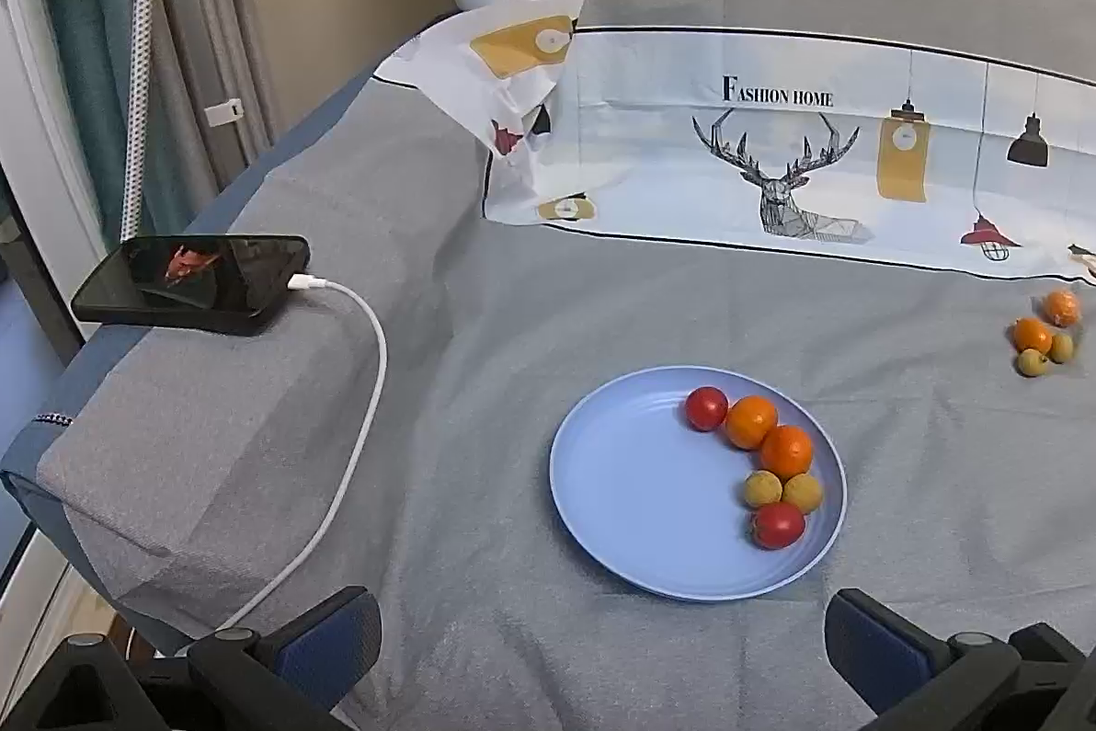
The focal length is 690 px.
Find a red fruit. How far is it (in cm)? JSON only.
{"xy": [706, 405], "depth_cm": 48.8}
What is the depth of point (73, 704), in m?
0.068
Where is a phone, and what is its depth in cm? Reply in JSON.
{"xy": [190, 280], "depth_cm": 34.6}
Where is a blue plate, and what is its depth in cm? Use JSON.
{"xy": [645, 488], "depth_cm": 46.1}
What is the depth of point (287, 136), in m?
0.513
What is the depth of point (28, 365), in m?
0.837
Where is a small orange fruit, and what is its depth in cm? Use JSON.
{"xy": [752, 417], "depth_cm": 47.0}
